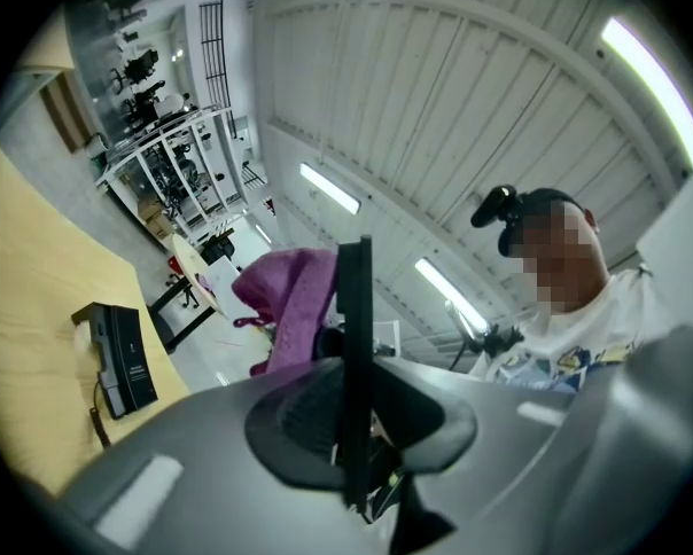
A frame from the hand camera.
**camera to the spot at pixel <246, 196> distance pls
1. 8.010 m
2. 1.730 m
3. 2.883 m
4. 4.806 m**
3

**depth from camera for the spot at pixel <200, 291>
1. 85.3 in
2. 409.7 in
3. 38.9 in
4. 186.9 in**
3

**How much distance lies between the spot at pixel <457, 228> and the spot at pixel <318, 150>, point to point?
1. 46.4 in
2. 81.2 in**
2

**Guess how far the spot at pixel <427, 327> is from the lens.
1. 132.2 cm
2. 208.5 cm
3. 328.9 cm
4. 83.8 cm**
3

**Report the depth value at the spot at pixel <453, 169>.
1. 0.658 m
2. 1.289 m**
2

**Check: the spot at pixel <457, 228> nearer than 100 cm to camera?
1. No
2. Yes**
1

